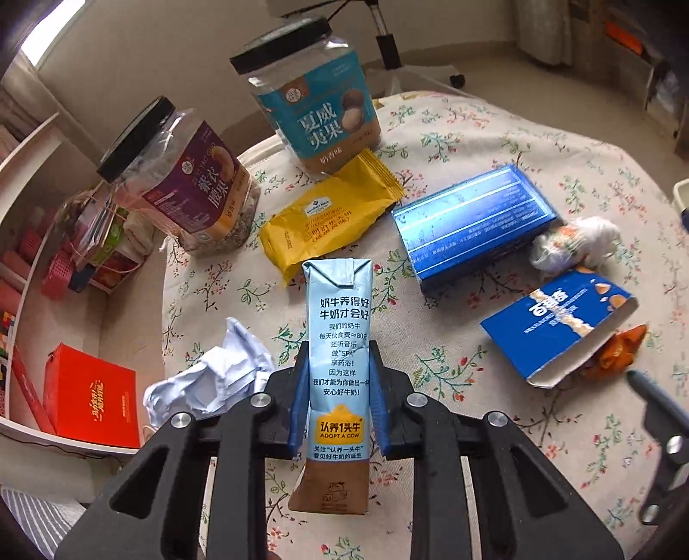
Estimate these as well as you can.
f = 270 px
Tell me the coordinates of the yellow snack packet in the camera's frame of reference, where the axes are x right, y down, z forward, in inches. (-0.2, -2.3, 8.4)
